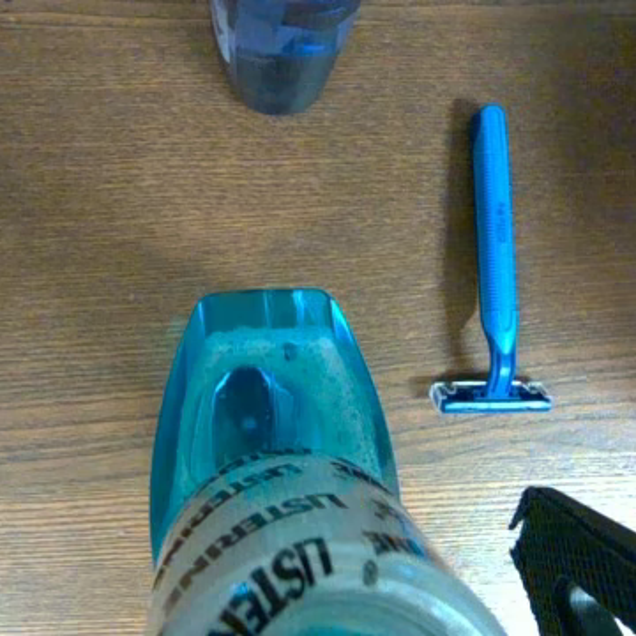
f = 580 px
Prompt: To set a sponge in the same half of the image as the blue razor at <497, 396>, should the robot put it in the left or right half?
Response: right

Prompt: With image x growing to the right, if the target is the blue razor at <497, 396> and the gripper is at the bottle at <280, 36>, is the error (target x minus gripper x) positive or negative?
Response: positive

